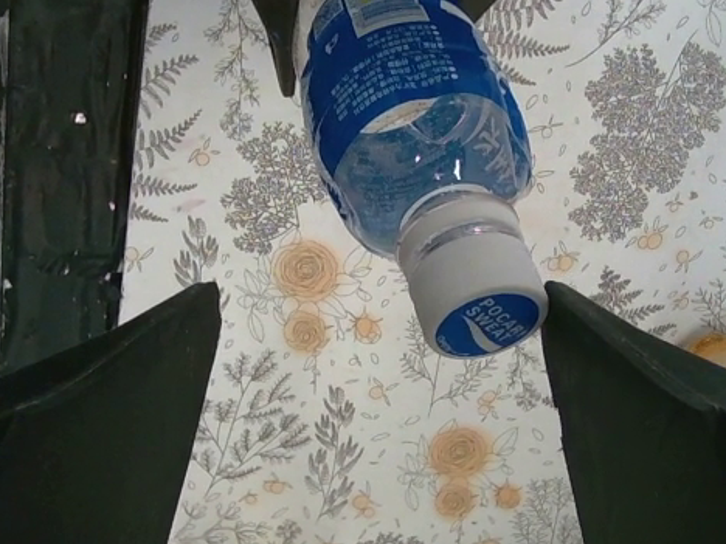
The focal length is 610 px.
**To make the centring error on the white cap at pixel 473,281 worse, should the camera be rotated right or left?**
Left.

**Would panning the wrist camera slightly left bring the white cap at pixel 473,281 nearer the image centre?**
No.

